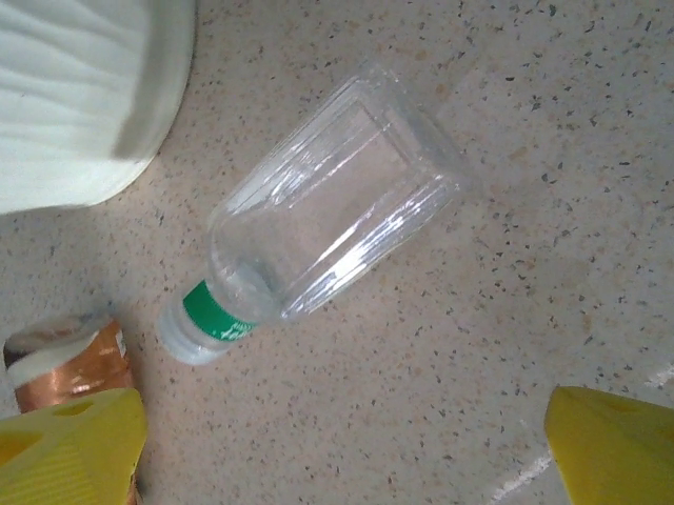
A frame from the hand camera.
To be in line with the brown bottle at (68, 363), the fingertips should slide 14.1 cm left.
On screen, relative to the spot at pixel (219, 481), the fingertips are higher.
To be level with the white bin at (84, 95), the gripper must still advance 11.7 cm.
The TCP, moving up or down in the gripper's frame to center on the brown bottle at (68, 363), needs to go 7.1 cm down.
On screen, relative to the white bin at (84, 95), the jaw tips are lower.
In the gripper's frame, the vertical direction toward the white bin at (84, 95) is up.
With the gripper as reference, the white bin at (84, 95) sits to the left.
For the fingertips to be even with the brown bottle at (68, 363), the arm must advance 9.6 cm.
